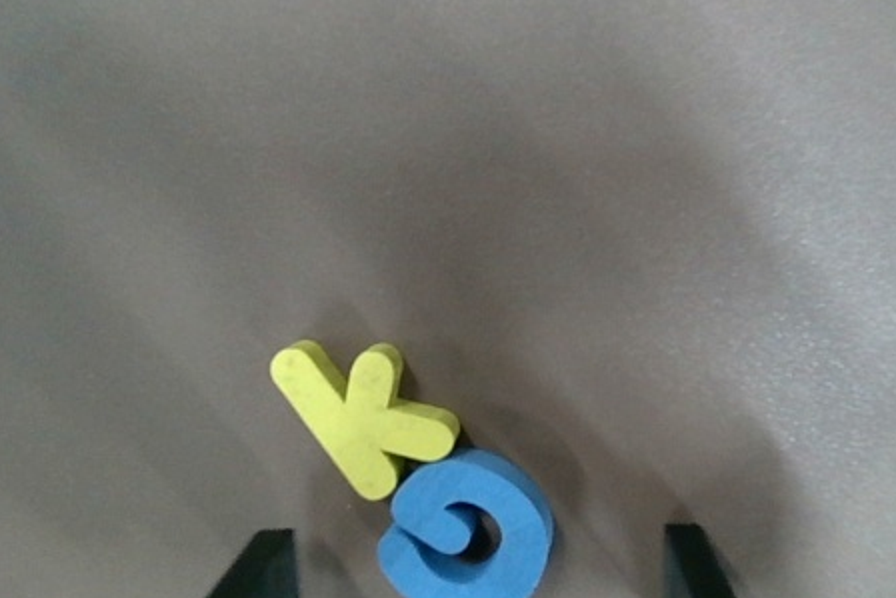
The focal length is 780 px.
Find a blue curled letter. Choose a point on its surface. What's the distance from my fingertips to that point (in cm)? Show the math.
Where the fingertips would meet: pixel (477, 557), depth ≈ 16.4 cm
Blue curled letter: pixel (437, 503), depth ≈ 14.3 cm
Ahead = object depth - fingertip depth = 14.3 - 16.4 = -2.1 cm
Right of the fingertips ≈ -0.6 cm
Down from the fingertips ≈ -1.8 cm
Total distance = sqrt(ahead^2 + right^2 + down^2) = sqrt((-2.1)^2 + (-0.6)^2 + (-1.8)^2) = 2.8 cm
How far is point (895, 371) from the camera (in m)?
0.140
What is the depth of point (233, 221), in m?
0.149
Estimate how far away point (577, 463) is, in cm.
14.8
